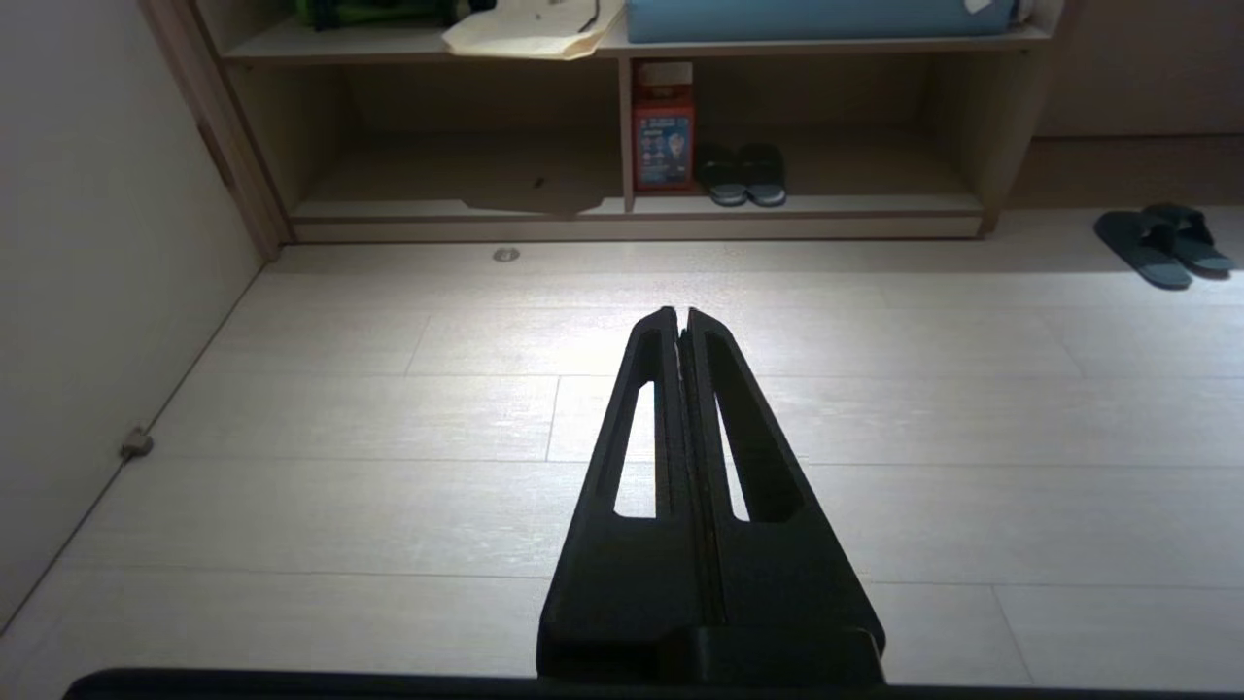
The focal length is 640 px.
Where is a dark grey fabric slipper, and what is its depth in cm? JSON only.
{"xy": [1138, 234], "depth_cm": 137.8}
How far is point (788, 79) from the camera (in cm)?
168.1
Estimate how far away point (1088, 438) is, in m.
0.997
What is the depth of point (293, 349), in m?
1.218
